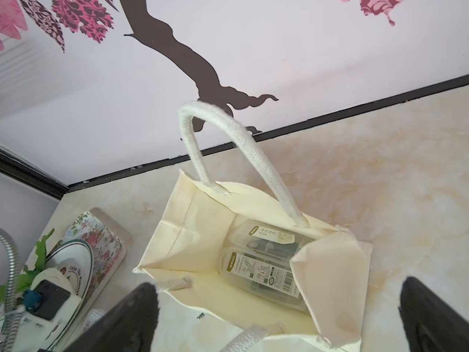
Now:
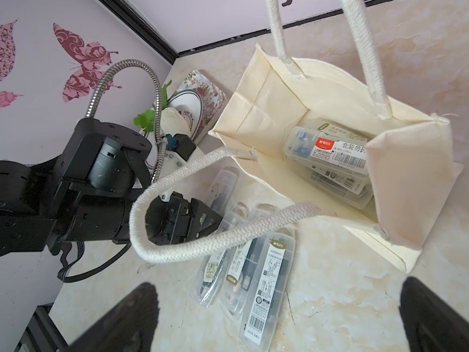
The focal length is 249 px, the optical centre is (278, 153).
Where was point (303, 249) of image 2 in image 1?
out of view
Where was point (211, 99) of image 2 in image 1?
[106, 246]
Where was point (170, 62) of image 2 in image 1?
[57, 199]
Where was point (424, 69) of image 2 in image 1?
[307, 202]
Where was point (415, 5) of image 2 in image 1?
[292, 143]
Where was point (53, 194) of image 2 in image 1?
moved
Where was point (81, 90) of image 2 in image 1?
out of view
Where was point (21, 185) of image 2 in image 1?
moved
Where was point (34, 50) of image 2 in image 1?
out of view
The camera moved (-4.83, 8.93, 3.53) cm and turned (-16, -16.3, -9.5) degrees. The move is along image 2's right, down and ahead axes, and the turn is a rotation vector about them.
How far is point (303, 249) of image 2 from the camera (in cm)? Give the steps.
In image 1: out of view, so can't triangulate
Estimated depth ≈ 33.1 cm
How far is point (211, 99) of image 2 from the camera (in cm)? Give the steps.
In image 1: (106, 246)
Lens distortion: small, but non-square pixels can throw off triangulation
Estimated depth ≈ 58.1 cm
